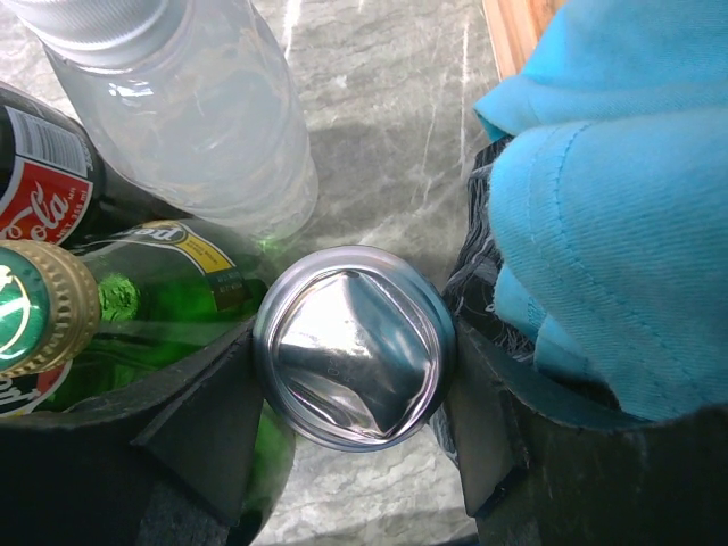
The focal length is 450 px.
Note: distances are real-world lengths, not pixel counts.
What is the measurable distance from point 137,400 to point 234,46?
0.268ft

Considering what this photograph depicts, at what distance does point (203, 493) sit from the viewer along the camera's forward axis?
88mm

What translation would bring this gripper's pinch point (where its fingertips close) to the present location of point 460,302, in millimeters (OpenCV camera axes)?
(48, -3, 68)

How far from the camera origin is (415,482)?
0.273 meters

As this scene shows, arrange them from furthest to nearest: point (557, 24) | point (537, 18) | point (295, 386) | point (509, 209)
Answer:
1. point (537, 18)
2. point (557, 24)
3. point (295, 386)
4. point (509, 209)

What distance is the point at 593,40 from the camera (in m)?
0.167

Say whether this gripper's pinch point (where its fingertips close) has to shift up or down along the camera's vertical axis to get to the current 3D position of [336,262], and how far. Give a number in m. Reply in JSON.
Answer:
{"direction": "up", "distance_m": 0.021}

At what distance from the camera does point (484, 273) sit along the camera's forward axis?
21.4 centimetres

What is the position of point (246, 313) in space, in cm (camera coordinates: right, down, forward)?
(-5.1, 1.7, 18.0)

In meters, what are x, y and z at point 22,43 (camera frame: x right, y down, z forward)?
(-0.212, -0.137, 0.269)

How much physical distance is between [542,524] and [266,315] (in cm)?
8.3

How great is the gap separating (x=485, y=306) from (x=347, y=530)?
0.172 meters

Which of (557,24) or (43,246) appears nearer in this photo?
(43,246)

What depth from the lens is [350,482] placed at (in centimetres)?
27.1

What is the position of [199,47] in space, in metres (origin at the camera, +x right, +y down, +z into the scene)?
(-0.038, -0.049, 0.097)

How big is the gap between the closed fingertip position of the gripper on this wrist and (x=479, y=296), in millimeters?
77

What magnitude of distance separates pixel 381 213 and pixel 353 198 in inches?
0.78

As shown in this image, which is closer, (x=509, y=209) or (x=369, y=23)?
(x=509, y=209)

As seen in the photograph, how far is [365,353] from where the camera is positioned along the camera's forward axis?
0.383 ft

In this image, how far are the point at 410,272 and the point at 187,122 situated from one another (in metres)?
0.070

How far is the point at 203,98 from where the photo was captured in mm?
108

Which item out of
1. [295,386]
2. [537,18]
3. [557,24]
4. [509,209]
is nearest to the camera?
[509,209]

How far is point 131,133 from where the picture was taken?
0.370 ft

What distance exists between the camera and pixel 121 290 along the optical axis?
0.117 m

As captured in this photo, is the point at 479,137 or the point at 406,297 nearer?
the point at 406,297

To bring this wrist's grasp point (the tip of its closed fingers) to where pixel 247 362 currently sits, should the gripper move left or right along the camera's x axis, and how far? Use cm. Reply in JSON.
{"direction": "left", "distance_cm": 2.7}

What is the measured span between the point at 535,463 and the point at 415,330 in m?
0.058
